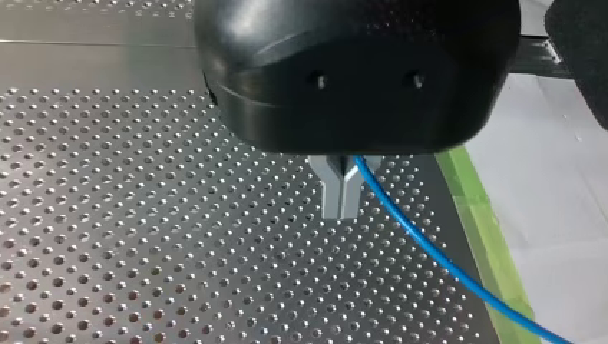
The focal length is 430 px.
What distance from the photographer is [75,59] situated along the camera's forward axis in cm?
49.1

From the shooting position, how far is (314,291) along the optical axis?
43.1 centimetres

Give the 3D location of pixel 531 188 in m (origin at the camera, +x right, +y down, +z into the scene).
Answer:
(0.292, 0.004, 0.574)

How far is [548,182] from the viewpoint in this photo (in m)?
0.586

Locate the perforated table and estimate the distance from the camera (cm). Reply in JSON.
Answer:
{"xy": [145, 237], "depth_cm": 41.6}

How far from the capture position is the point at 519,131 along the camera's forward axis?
0.620 metres

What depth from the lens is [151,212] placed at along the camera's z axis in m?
0.434

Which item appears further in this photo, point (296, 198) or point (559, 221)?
point (559, 221)

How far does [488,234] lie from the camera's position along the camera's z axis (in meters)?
0.517

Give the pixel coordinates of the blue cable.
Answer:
(446,261)

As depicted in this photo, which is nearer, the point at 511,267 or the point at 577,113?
the point at 511,267

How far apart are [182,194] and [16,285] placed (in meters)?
0.161

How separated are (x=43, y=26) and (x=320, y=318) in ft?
1.480

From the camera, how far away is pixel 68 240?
39.7 centimetres

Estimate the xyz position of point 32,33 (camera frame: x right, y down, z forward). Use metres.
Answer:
(-0.313, -0.172, 0.493)

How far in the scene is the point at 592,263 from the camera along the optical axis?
0.540 meters

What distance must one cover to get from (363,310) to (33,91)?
41.3 centimetres

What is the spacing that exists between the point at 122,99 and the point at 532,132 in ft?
1.790

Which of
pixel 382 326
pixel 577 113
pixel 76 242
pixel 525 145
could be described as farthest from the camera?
pixel 577 113
